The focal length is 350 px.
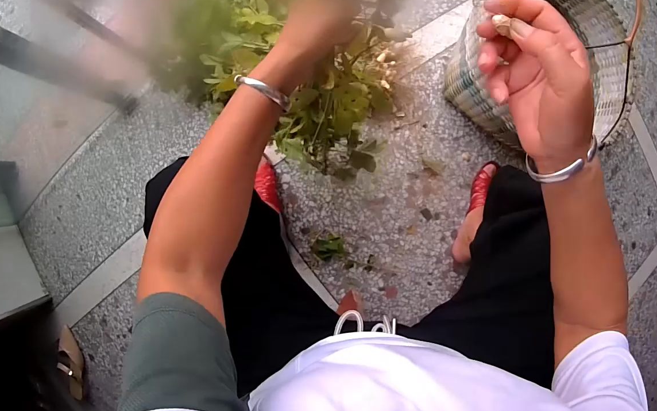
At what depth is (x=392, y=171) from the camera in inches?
29.70

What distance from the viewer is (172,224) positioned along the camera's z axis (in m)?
0.263

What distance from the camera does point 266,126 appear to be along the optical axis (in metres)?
0.300

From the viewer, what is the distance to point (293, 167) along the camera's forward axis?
2.484ft

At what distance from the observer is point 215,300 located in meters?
0.280

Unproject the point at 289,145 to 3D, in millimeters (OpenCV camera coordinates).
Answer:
(-56, -84, 498)

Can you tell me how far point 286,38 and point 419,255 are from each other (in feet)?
1.973

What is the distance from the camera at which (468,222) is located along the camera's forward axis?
70.6 centimetres

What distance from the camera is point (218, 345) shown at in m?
0.241

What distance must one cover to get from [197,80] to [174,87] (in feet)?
0.192

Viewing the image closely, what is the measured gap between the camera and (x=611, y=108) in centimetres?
52.2

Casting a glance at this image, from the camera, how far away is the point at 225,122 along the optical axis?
0.275 m

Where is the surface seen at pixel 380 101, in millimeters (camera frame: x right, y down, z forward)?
(65, -133, 436)

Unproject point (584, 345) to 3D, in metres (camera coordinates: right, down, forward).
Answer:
(0.225, 0.140, 0.243)

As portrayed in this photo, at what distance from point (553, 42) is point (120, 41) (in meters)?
0.893
